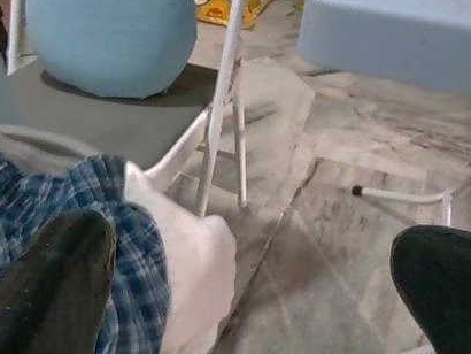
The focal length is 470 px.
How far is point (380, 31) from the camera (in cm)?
29.9
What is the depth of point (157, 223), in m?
0.33
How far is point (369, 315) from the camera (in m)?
0.99
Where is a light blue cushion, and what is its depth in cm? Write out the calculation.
Pixel: (109, 2)
Edge pixels: (26, 18), (194, 18)
Size in pixels = 194 − 26 = 168 px
Actual size ≈ 28.7 cm
Depth = focal length × actual size ÷ size in pixels = 470 × 28.7 ÷ 168 = 80.3 cm
